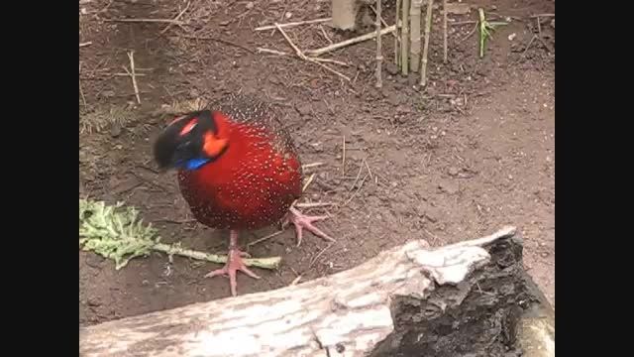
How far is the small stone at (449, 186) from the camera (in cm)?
260.4
